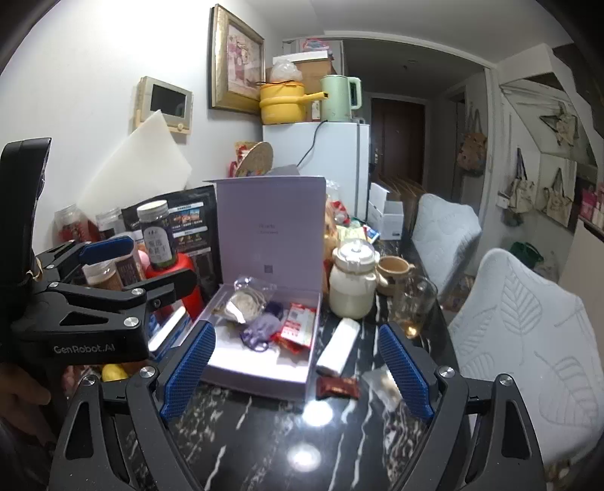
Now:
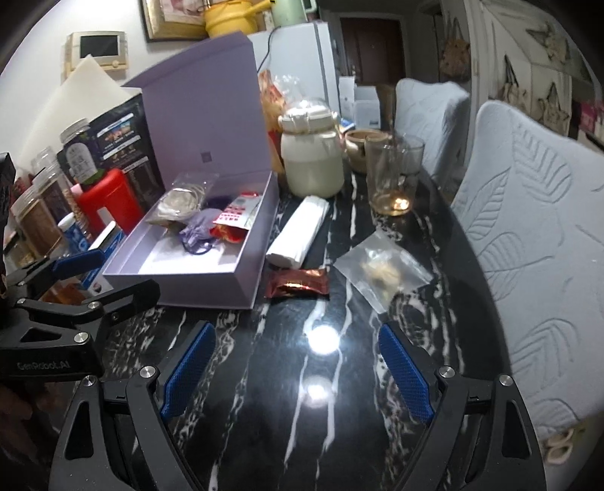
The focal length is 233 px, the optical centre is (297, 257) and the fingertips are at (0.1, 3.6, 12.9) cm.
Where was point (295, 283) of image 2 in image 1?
[337, 388]
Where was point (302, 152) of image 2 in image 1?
[348, 286]
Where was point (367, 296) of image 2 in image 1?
[383, 399]
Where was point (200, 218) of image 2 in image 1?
[261, 323]
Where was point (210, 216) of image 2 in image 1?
[270, 323]
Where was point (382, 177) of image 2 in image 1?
[401, 305]
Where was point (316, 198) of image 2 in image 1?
[351, 321]
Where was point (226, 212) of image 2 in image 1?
[287, 326]
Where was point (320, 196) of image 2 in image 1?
[354, 319]
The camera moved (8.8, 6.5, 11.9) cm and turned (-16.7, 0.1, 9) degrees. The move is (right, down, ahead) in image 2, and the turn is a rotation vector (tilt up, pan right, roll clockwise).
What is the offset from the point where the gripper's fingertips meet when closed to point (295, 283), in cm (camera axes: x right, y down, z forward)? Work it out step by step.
In image 1: (337, 388)
Lens distortion: too large to triangulate
Estimated depth ≈ 24.5 cm
Right of the camera = (x - centre x) × depth / focal length = (295 - 297) × 24.5 / 233 = -0.2 cm
Down from the camera = (y - centre y) × depth / focal length = (283 - 257) × 24.5 / 233 = 2.7 cm
From the fingertips = (right, down, depth) - fingertips = (-0.2, 2.7, 24.5) - (0.1, 3.6, 12.9) = (-0.3, -0.9, 11.6) cm
Between the fingers? no
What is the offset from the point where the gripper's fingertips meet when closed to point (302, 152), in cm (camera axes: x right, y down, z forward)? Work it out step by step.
In image 1: (348, 286)
Lens distortion: too large to triangulate
Estimated depth ≈ 31.0 cm
Right of the camera ≈ 0.7 cm
Down from the camera ≈ -15.2 cm
From the fingertips = (right, down, depth) - fingertips = (0.7, -15.2, 31.0) - (0.1, 3.6, 12.9) = (0.6, -18.8, 18.1) cm
Between the fingers? no
